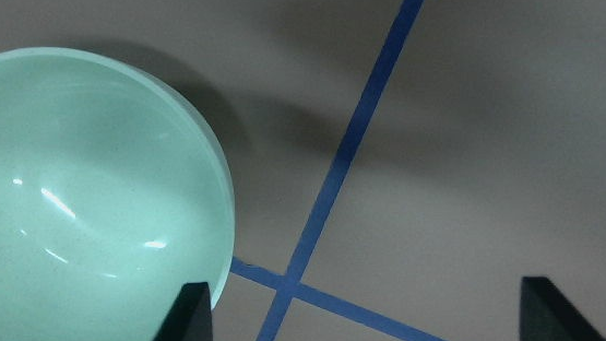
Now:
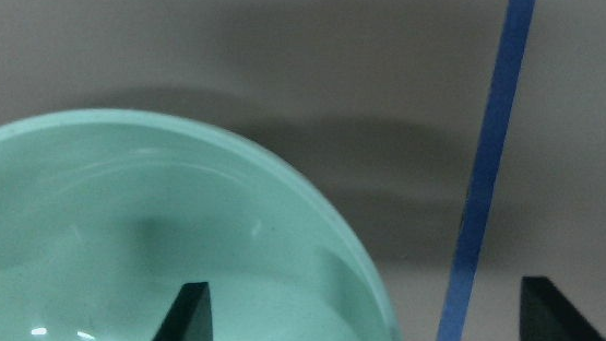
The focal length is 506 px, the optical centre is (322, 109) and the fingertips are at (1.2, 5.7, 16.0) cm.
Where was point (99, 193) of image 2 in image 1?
[76, 106]
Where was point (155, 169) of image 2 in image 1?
[112, 96]
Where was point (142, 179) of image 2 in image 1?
[102, 100]
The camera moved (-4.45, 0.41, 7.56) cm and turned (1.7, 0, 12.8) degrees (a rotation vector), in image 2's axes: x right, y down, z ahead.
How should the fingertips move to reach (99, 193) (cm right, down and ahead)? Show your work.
Same point in image 1: (76, 106)
Lens distortion: small
With the camera's turn undone = (76, 106) rotated by (-1.7, 0, -12.8) degrees = (83, 176)
Parallax in y = 176 - 193 = -17 px
Pixels from centre = 176 - 109 = 67 px
Depth = (focal length · move down - pixels from centre · move ahead) / parallax = (506 · 0.41 - 67 · 7.56) / (-17) = (207.46 - 506.52) / (-17) = -299.06 / (-17) = 17.6 cm
Right of the camera = (x - centre x) · depth / focal length = (99 - 322) · 17.6 / 506 = -7.8 cm
Down from the camera = (y - centre y) · depth / focal length = (193 - 109) · 17.6 / 506 = 2.9 cm
From the fingertips = (right, down, depth) - fingertips = (-7.8, 2.9, 17.6) - (1.2, 5.7, 16.0) = (-9.0, -2.8, 1.6) cm
Between the fingers? no
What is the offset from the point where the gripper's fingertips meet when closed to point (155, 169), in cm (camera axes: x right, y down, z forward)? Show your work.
Same point in image 1: (112, 96)
Lens distortion: small
With the camera's turn undone = (112, 96) rotated by (-1.7, 0, -12.8) degrees = (116, 158)
Parallax in x = 116 - 155 = -39 px
Pixels from centre = 116 - 322 = -206 px
Depth = (focal length · move right - pixels from centre · move ahead) / parallax = (506 · (-4.45) - (-206) · 7.56) / (-39) = (-2251.7 - (-1557.36)) / (-39) = -694.34 / (-39) = 17.8 cm
Right of the camera = (x - centre x) · depth / focal length = (155 - 322) · 17.8 / 506 = -5.9 cm
Down from the camera = (y - centre y) · depth / focal length = (169 - 109) · 17.8 / 506 = 2.1 cm
From the fingertips = (right, down, depth) - fingertips = (-5.9, 2.1, 17.8) - (1.2, 5.7, 16.0) = (-7.1, -3.6, 1.8) cm
Between the fingers? no
